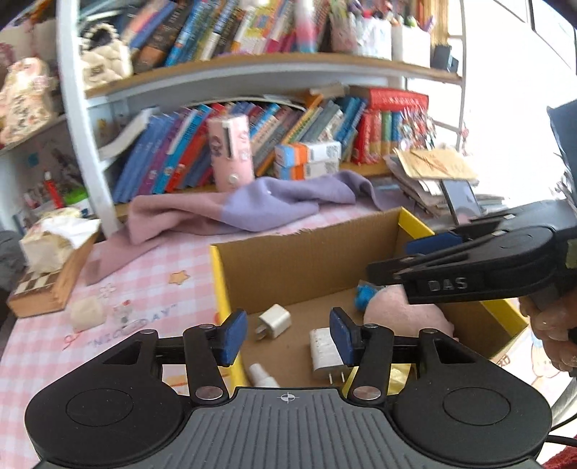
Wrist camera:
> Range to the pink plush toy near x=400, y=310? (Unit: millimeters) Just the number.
251
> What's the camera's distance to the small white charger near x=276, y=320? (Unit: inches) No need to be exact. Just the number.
12
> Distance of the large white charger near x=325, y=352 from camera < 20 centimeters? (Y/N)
N
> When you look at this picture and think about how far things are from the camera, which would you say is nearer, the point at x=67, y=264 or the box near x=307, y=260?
box near x=307, y=260
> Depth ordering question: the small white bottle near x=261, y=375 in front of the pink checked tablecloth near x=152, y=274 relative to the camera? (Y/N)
Y
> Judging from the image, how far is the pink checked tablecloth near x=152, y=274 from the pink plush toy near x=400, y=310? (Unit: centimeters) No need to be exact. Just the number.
39
